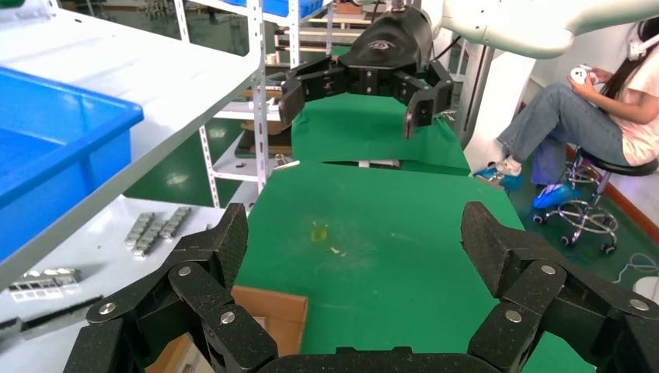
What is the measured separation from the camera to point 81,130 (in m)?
0.37

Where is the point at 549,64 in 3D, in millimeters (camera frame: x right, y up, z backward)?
(2074, 1194, -3176)

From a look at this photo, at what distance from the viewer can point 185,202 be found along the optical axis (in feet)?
6.78

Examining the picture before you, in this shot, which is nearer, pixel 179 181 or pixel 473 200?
pixel 473 200

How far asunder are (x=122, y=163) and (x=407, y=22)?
1.099ft

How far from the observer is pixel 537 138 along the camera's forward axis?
1746mm

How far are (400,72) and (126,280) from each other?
28.39 inches

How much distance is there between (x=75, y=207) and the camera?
0.30 metres

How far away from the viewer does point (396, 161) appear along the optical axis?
1437 mm

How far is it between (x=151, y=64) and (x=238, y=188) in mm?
1575

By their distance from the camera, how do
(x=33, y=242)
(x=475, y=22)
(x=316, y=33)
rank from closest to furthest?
(x=33, y=242) < (x=475, y=22) < (x=316, y=33)

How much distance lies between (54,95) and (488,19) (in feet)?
1.85

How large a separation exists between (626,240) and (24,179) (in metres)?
2.77

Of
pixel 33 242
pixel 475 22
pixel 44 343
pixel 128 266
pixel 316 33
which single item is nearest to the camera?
pixel 33 242

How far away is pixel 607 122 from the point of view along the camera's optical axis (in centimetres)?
156.6

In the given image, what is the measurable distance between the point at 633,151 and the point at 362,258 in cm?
162.4

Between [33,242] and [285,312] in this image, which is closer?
[33,242]

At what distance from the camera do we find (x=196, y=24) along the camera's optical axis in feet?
17.31

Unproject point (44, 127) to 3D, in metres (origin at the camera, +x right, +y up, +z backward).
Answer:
(-0.317, 0.071, -0.371)

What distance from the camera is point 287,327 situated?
51.3 cm

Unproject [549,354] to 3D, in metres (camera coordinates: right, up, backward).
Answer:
(0.322, -0.241, -0.491)

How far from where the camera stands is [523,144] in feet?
5.84

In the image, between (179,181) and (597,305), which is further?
(179,181)
